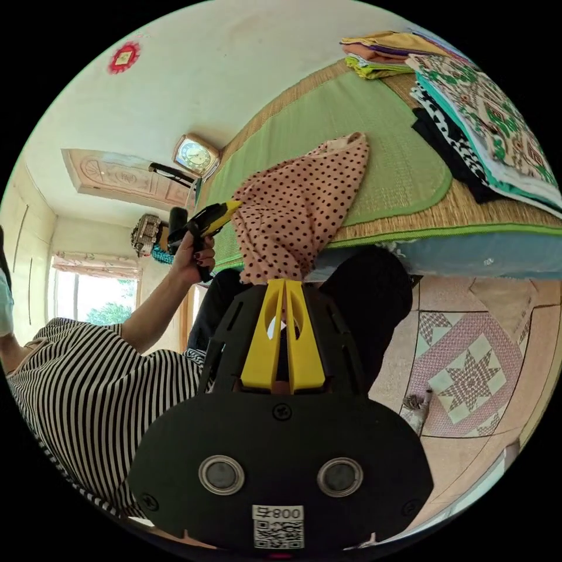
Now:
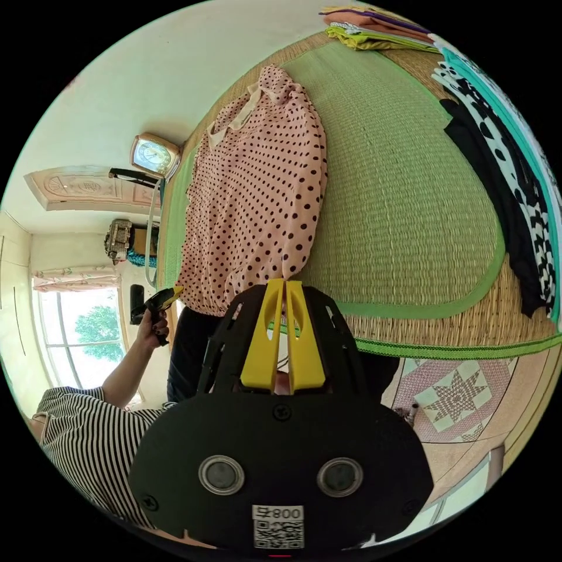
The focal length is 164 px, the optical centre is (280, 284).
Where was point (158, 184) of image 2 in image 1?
[195, 184]
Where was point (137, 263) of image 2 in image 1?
[160, 259]
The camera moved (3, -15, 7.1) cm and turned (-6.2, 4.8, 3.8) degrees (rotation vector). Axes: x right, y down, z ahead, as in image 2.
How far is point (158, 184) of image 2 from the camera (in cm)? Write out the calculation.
Same point in image 1: (195, 184)
Lens distortion: too large to triangulate
Depth ≈ 77.9 cm
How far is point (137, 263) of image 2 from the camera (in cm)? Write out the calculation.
Same point in image 1: (160, 259)
Lens distortion: too large to triangulate
Depth ≈ 167.7 cm
